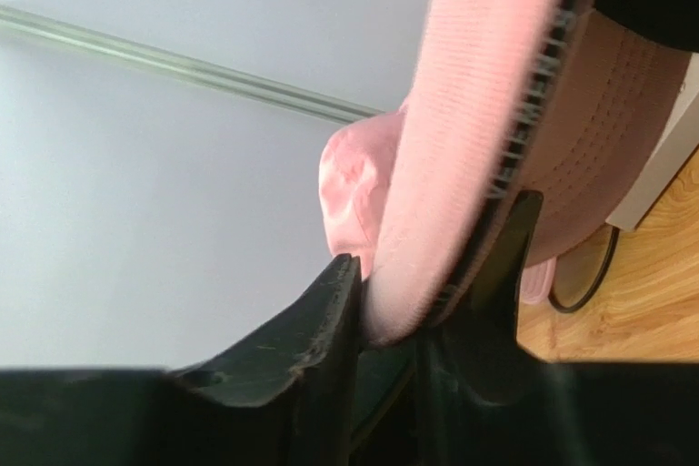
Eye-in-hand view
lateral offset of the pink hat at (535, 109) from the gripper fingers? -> It comes to 2.2cm right.
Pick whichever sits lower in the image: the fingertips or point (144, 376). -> In the image, point (144, 376) appears lower than the fingertips.
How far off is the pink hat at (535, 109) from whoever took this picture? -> About 8.2cm.
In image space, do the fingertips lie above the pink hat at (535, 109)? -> No.
